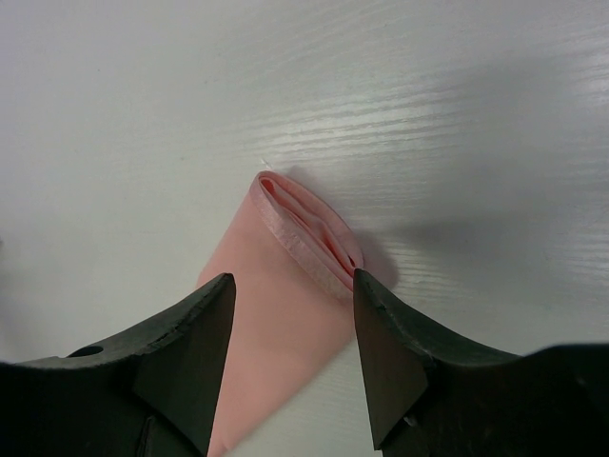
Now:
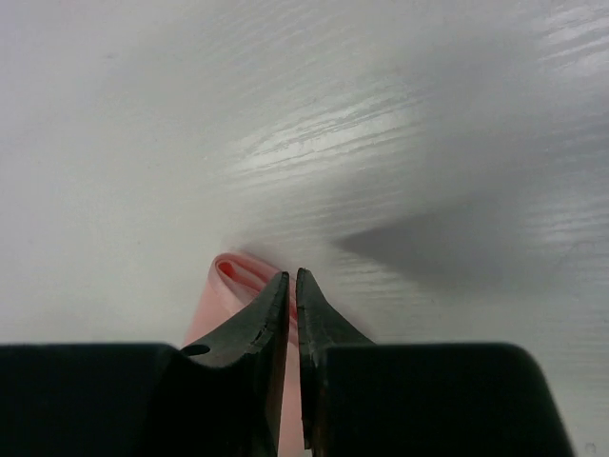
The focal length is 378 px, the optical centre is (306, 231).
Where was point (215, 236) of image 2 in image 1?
[264, 155]
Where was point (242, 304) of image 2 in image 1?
[283, 222]
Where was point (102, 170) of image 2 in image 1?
[162, 74]
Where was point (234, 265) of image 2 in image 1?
[275, 185]
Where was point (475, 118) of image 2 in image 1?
[572, 54]
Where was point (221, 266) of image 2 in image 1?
[263, 182]
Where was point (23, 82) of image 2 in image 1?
out of view
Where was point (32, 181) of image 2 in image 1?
[91, 79]
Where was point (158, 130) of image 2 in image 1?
[227, 37]
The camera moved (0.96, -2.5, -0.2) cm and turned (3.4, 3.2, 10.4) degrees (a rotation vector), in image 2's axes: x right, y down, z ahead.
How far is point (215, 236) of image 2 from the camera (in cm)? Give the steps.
Same point in image 1: (264, 155)
Lens distortion: small
Corrected for the turn = (264, 155) rotated by (-3.4, -3.2, -10.4) degrees = (232, 188)
Disparity in y = 188 - 236 = -48 px
Pixels from centre = 188 - 231 = -43 px
Depth = (focal length * move down - pixels from centre * move ahead) / disparity = (378 * (-2.5) - (-43) * (-0.2)) / (-48) = (-945 - 8.6) / (-48) = -953.6 / (-48) = 19.9 cm
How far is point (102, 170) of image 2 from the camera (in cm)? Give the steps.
Same point in image 1: (162, 74)
Lens distortion: small
Corrected for the turn = (162, 74) rotated by (-3.4, -3.2, -10.4) degrees = (116, 126)
Disparity in y = 126 - 170 = -44 px
Pixels from centre = 126 - 231 = -105 px
Depth = (focal length * move down - pixels from centre * move ahead) / disparity = (378 * (-2.5) - (-105) * (-0.2)) / (-44) = (-945 - 21) / (-44) = -966 / (-44) = 22.0 cm
